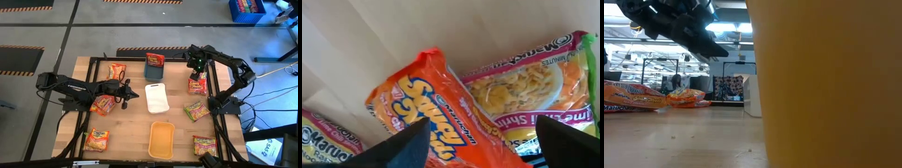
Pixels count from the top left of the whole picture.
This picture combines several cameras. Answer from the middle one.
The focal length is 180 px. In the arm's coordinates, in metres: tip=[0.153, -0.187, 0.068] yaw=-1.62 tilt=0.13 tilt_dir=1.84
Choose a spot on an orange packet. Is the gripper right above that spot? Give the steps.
Orange packet: pixel (436, 130)
Where the gripper would land: (483, 94)
Offset right in the picture ≈ -0.038 m
Offset up in the picture ≈ -0.027 m
Picture right, in the arm's axes = (cos(yaw), sin(yaw)) = (cos(-1.62), sin(-1.62)) = (-0.049, -0.999)
Picture up, in the arm's axes = (-sin(yaw), cos(yaw)) = (0.999, -0.049)
Move = offset right × picture right + offset up × picture up = -0.038 × (-0.049, -0.999) + (-0.027) × (0.999, -0.049) = (-0.025, 0.039) m
New position = tip + move = (0.153, -0.187) + (-0.025, 0.039) = (0.128, -0.148) m
Distance to move = √((-0.025)² + 0.039²) = 0.046 m
Lined up (within 0.02 m)? 0.046 ≥ 0.02, so no
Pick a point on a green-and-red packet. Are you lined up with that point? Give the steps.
Green-and-red packet: pixel (536, 92)
Where the gripper would land: (483, 94)
Offset right in the picture ≈ 0.043 m
Offset up in the picture ≈ 0.007 m
Picture right, in the arm's axes = (cos(yaw), sin(yaw)) = (cos(-1.62), sin(-1.62)) = (-0.049, -0.999)
Picture up, in the arm's axes = (-sin(yaw), cos(yaw)) = (0.999, -0.049)
Move = offset right × picture right + offset up × picture up = 0.043 × (-0.049, -0.999) + 0.007 × (0.999, -0.049) = (0.005, -0.043) m
New position = tip + move = (0.153, -0.187) + (0.005, -0.043) = (0.158, -0.230) m
Distance to move = √(0.005² + (-0.043)²) = 0.043 m
Lined up (within 0.02 m)? 0.043 ≥ 0.02, so no
